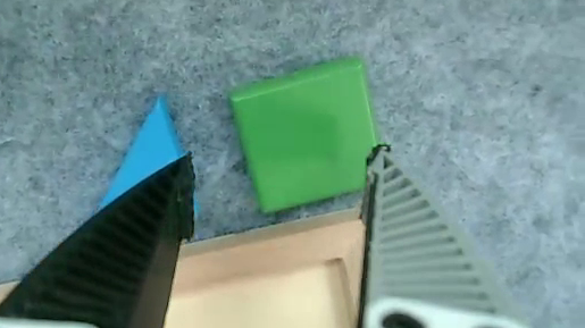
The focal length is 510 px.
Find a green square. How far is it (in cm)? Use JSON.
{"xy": [302, 133], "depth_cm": 13.4}
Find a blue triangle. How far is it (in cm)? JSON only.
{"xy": [151, 154], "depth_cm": 13.7}
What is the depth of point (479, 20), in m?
0.139
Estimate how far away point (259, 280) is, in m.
0.150
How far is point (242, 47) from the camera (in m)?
0.140
